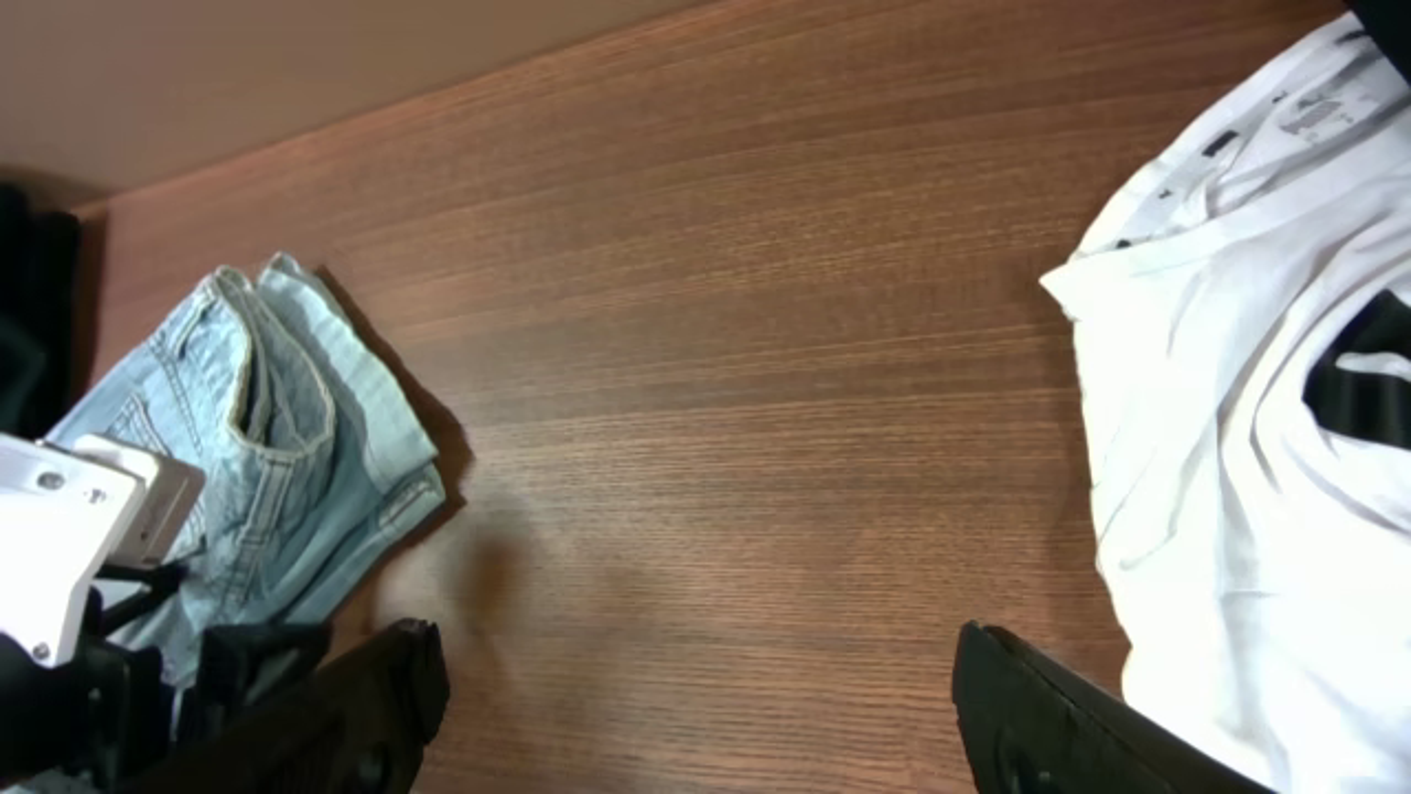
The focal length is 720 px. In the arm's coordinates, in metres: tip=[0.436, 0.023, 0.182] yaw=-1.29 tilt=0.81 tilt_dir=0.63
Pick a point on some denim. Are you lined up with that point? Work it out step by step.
Denim: pixel (252, 393)
Going straight down, the gripper lands at: (872, 644)
Error right in the picture ≈ -0.304 m
Error up in the picture ≈ 0.119 m
Picture right, in the arm's axes = (cos(yaw), sin(yaw)) = (cos(-1.29), sin(-1.29)) = (0.277, -0.961)
Picture up, in the arm's axes = (-sin(yaw), cos(yaw)) = (0.961, 0.277)
Move = error right × picture right + error up × picture up = -0.304 × (0.277, -0.961) + 0.119 × (0.961, 0.277) = (0.030, 0.325) m
Goal = tip + move = (0.436, 0.023) + (0.030, 0.325) = (0.466, 0.348) m
Distance to move = √(0.030² + 0.325²) = 0.326 m
Lined up (within 0.02 m)? 0.326 ≥ 0.02, so no
